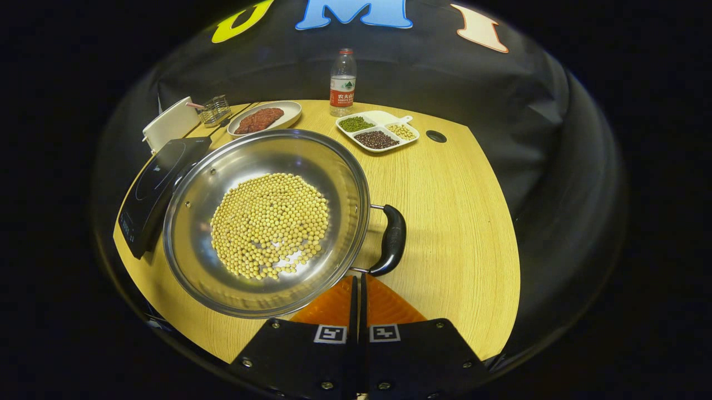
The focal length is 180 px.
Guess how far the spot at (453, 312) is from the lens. 15.8 centimetres or so.
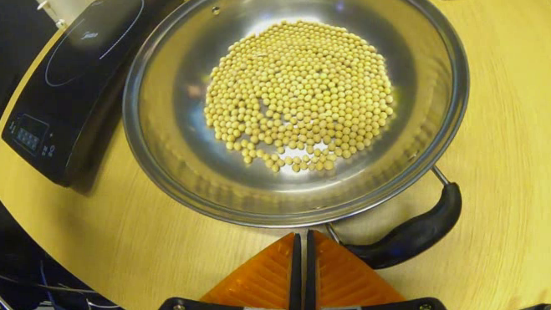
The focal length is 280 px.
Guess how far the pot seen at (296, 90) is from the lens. 22.5 centimetres or so.
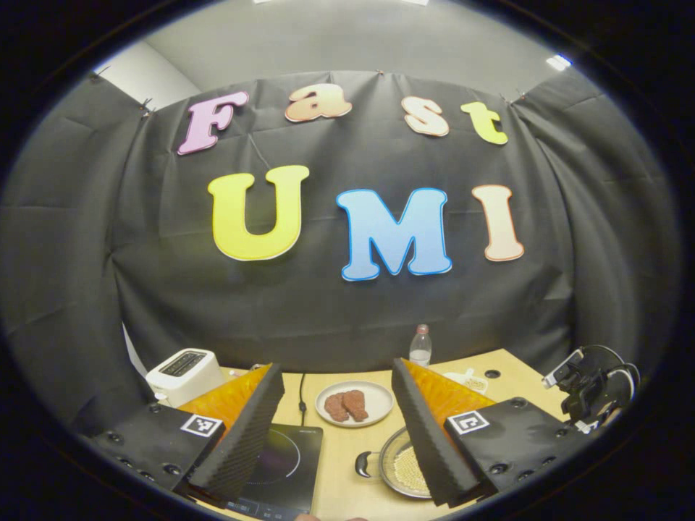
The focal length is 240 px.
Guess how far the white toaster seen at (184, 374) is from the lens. 41.6 centimetres or so.
